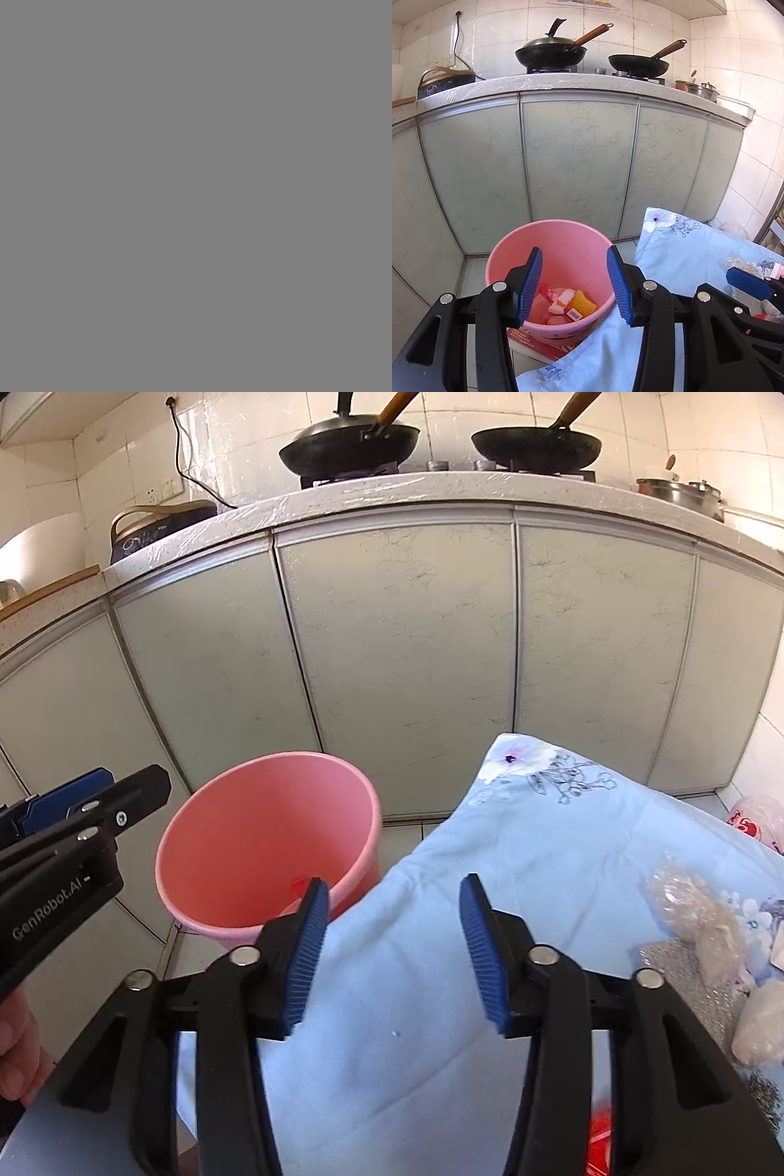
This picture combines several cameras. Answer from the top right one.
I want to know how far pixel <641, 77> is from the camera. 29.3in.
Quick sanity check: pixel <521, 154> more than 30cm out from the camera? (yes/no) Yes.
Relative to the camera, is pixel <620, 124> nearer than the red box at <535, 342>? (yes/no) No.
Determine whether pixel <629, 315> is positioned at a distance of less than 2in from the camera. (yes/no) No.
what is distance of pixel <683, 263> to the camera 11.8in.
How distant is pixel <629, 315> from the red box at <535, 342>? 16.6in.
